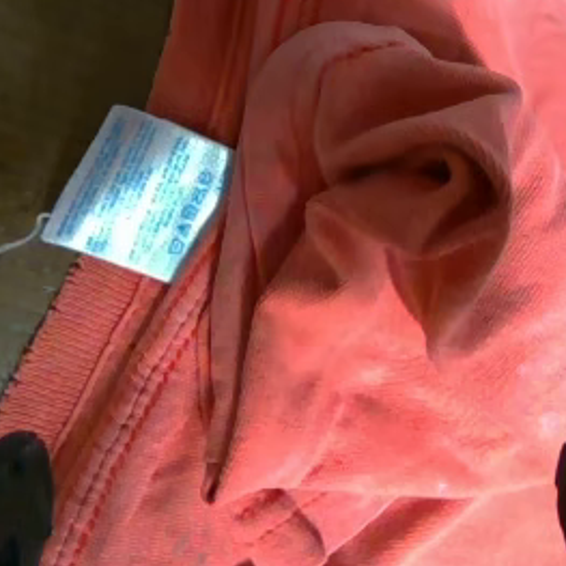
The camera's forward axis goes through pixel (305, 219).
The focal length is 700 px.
Q: Estimate the camera-relative 3D coordinates of the white label. Units: cm. Axes: x right, y down, z forward.
A: (-3.2, -0.7, 14.0)
